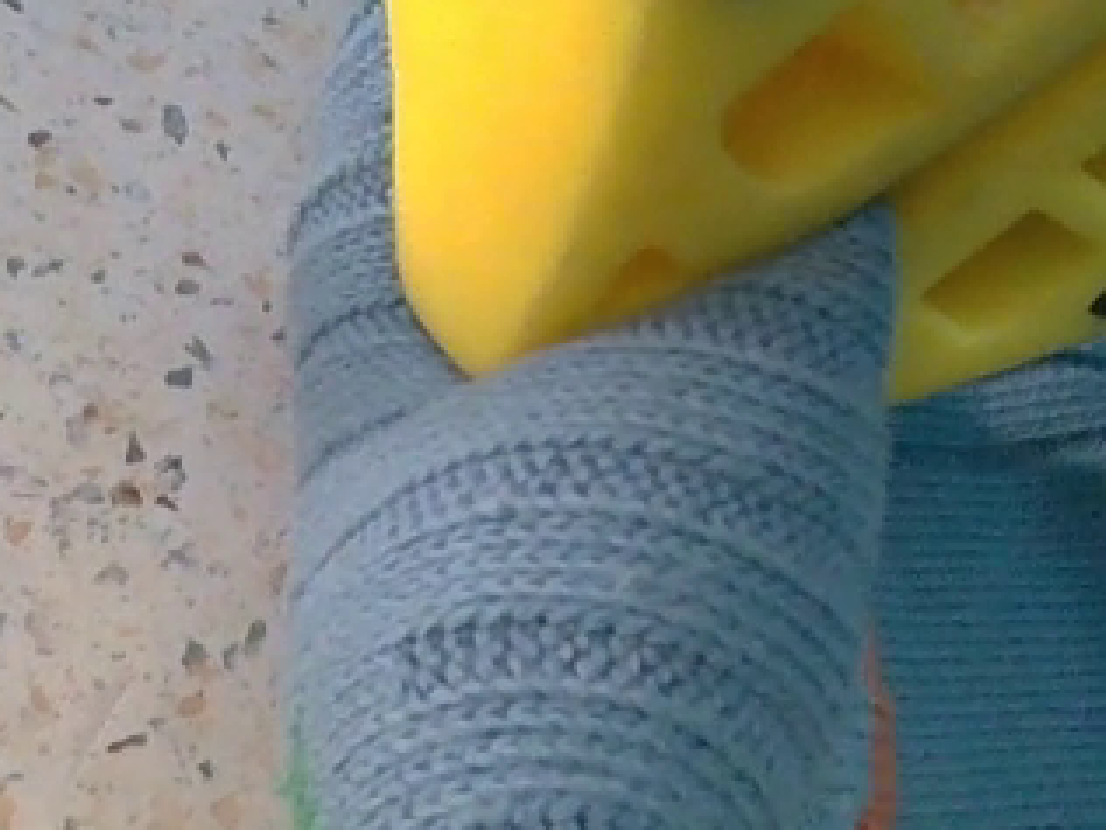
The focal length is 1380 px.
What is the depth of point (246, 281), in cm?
13.2
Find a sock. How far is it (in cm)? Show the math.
Position in the image: (586, 562)
Edge pixels: (292, 648), (859, 653)
Size in the image = √((859 - 292)² + (653 - 648)²) = 567 px
Real size ≈ 3.2 cm
Distance = focal length × real size / size in the image = 1380 × 3.2 / 567 = 7.8 cm
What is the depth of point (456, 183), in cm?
8.6
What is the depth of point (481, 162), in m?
0.083
